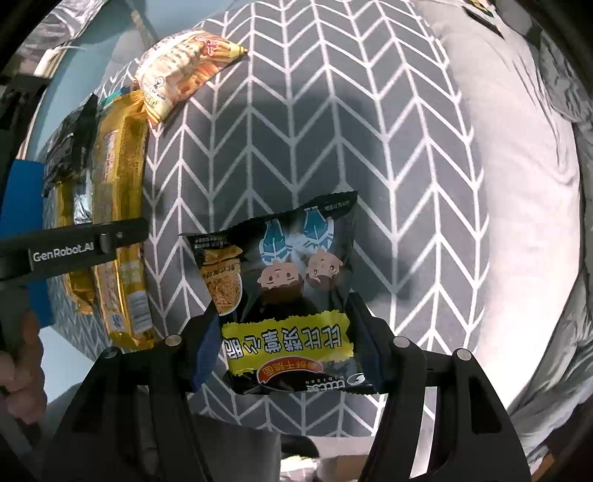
1. In this picture, how far from the camera is the black cartoon snack packet near (289, 281)?
(1) 17 cm (2) 10 cm
2
2. What's the straight distance from the spot at (178, 317) over to the black cartoon snack packet near (289, 281)?
(1) 12 cm (2) 34 cm (3) 20 cm (4) 7 cm
1
3. Is the spot at (305, 261) farther from the camera than the spot at (385, 363), or is it the other way around?
(1) the spot at (385, 363) (2) the spot at (305, 261)
2
4. Which of these two is further from the camera: the spot at (386, 151), the spot at (149, 151)?
(1) the spot at (386, 151) (2) the spot at (149, 151)
2
